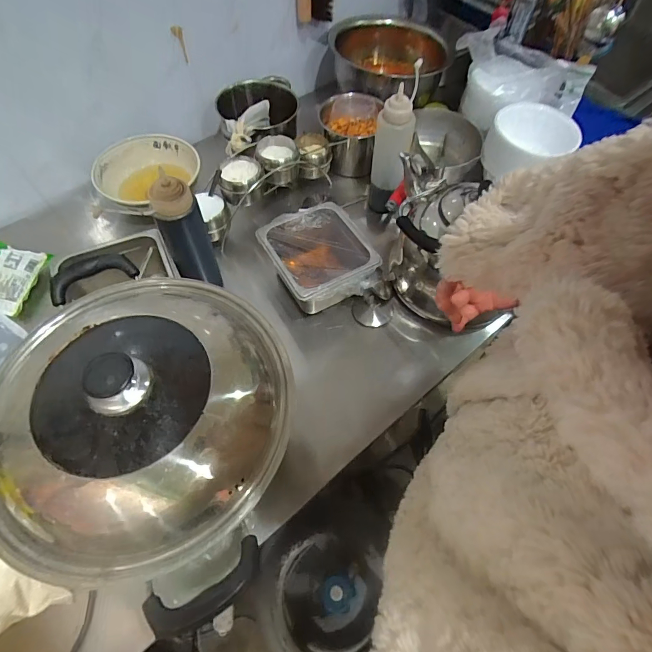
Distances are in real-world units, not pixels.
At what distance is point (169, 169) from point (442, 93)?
2.558 feet

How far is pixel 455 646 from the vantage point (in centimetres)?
17.3

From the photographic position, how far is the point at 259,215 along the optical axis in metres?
0.850

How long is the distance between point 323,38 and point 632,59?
3.273 ft

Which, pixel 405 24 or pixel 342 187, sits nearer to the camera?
pixel 342 187

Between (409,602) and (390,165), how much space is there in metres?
0.695

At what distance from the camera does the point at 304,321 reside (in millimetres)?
704

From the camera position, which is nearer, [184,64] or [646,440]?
[646,440]

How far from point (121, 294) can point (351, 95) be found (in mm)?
697

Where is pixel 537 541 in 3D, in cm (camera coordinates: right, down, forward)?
(9.2, 9.4, 17.1)

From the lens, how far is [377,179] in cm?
75.7

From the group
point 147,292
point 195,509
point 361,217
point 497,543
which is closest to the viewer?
point 497,543

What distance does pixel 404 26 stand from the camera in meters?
1.015

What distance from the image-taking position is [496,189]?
26.9cm

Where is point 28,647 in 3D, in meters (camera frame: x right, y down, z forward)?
(-0.382, 0.414, 0.516)

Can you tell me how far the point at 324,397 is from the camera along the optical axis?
2.138 feet

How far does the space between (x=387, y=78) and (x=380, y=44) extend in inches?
9.32

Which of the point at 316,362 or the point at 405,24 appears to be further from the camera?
the point at 405,24

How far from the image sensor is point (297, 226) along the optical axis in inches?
26.95

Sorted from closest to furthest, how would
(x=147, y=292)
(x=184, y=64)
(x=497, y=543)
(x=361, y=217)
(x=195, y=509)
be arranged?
(x=497, y=543)
(x=195, y=509)
(x=147, y=292)
(x=361, y=217)
(x=184, y=64)

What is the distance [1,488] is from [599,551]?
0.447 metres

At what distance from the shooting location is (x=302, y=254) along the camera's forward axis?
66.4 centimetres

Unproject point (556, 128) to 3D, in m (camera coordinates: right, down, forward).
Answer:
(0.488, -0.419, 0.817)
